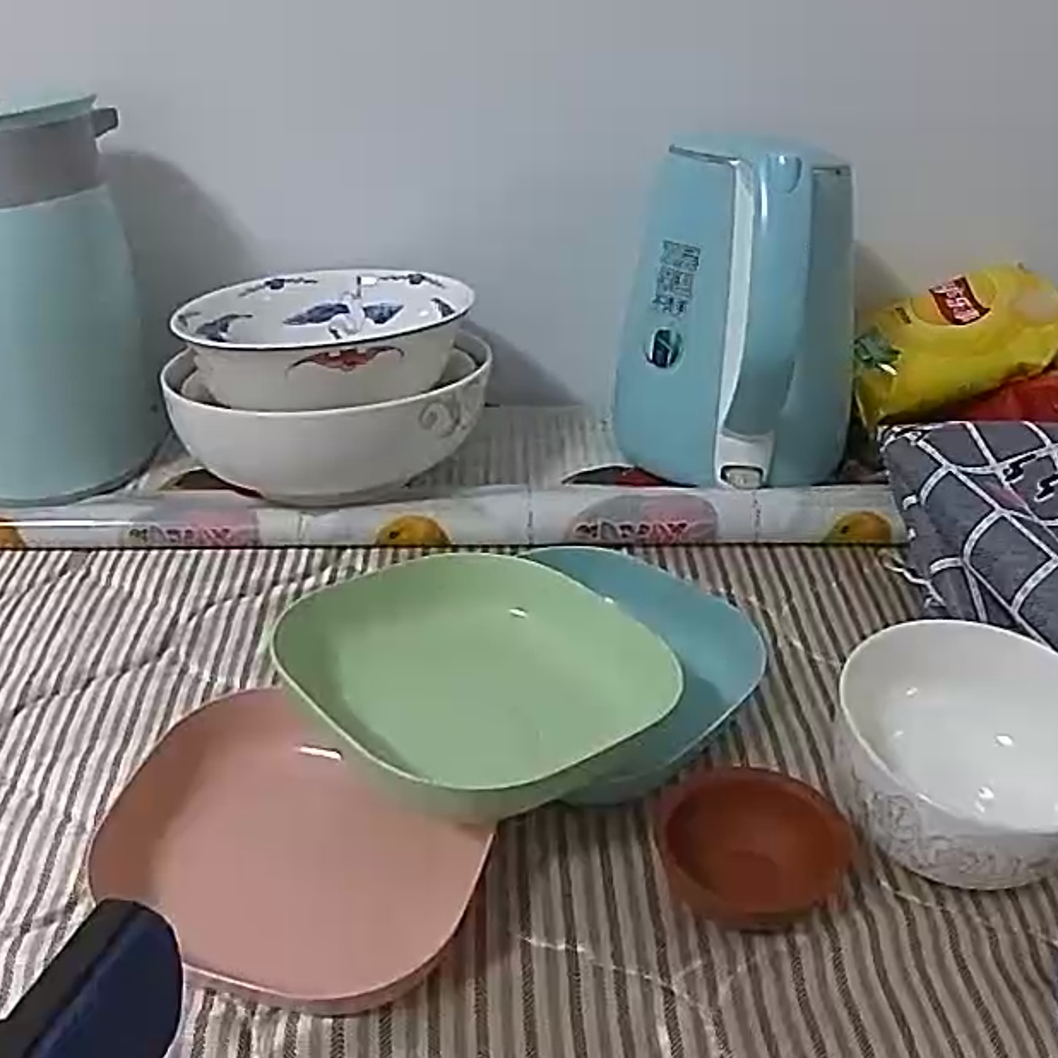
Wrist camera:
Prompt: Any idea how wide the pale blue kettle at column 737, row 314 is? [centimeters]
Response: 13.3cm

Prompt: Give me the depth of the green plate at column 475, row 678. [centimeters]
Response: 43.1cm

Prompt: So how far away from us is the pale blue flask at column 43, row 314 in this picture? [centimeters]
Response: 51.6cm

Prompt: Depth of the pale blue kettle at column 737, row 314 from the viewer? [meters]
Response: 0.553m

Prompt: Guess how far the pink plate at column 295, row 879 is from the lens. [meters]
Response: 0.365m

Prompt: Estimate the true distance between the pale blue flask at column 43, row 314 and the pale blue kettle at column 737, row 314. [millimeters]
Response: 392mm

